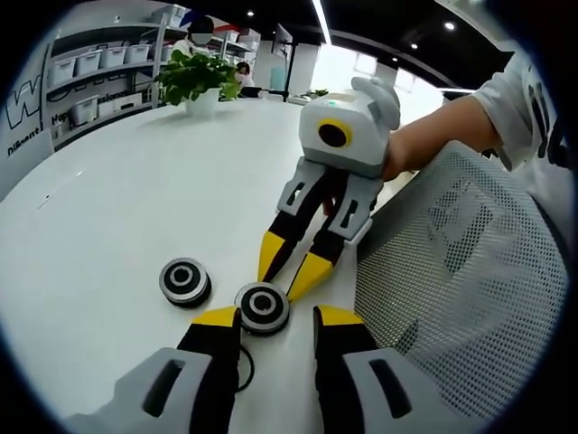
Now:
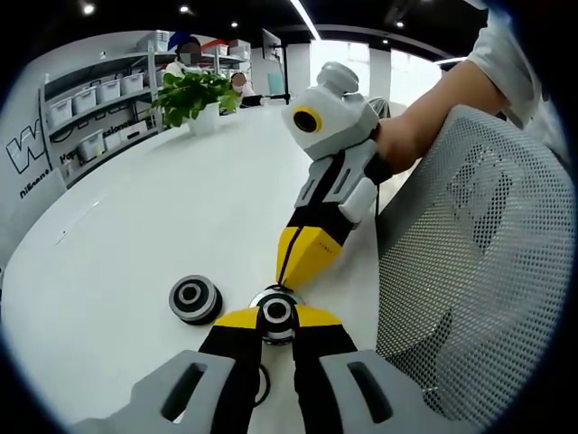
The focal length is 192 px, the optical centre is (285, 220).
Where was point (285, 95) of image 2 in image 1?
[284, 92]
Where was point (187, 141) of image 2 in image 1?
[182, 121]
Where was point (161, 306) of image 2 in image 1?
[150, 285]
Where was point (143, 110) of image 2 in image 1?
[141, 83]
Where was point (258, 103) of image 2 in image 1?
[256, 95]
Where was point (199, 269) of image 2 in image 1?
[189, 253]
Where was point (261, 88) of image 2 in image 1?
[262, 81]
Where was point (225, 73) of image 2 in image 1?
[229, 60]
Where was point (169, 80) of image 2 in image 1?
[176, 57]
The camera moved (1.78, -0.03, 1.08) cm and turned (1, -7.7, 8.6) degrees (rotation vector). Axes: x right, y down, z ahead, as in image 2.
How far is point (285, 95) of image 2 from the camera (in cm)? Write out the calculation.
In image 1: (284, 92)
Lens distortion: too large to triangulate
Depth ≈ 168.7 cm
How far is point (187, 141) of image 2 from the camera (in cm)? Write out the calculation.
In image 1: (182, 121)
Lens distortion: too large to triangulate
Depth ≈ 61.9 cm
